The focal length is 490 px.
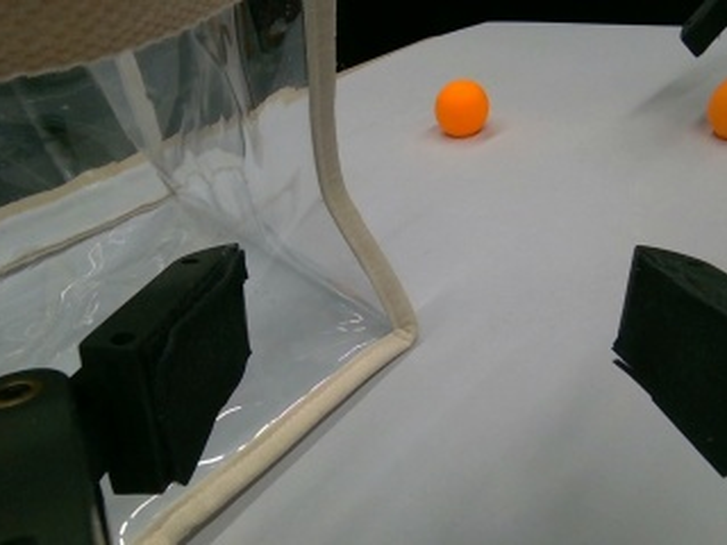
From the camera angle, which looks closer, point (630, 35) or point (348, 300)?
point (348, 300)

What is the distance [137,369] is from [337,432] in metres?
0.12

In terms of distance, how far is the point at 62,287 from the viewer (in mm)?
288

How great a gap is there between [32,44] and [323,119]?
11.2 centimetres

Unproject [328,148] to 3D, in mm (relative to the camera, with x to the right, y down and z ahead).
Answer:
(-12, -45, 180)

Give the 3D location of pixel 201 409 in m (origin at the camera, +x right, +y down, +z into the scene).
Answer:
(-0.026, 0.022, 0.082)

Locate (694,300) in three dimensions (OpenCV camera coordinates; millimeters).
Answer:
(53, 5, 74)

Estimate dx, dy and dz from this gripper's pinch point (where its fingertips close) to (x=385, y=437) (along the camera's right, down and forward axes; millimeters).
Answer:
(-11, 50, 57)

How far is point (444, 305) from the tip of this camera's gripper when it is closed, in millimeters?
108

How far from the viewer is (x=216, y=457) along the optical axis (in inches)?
6.88

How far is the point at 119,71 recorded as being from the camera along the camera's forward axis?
0.30m

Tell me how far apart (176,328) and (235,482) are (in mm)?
103

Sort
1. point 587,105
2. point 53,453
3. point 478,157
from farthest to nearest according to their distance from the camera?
point 587,105 → point 478,157 → point 53,453

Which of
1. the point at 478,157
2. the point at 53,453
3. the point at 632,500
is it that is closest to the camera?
the point at 53,453

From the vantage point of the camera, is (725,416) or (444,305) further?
(444,305)

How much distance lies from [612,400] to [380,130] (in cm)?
30.2

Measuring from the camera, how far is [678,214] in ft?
0.79

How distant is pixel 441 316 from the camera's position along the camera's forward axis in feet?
0.69

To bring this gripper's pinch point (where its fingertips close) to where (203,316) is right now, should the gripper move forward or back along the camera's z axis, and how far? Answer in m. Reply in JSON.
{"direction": "back", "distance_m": 0.029}

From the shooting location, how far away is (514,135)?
35.5 cm

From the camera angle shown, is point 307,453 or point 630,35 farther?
point 630,35

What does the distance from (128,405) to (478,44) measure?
2.066 feet

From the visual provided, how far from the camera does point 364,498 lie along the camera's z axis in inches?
5.97

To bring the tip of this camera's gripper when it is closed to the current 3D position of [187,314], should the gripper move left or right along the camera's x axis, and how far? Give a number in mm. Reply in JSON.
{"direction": "left", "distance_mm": 46}

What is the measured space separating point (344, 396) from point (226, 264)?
0.10 m

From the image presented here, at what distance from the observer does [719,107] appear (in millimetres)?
284

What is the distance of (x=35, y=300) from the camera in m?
0.28
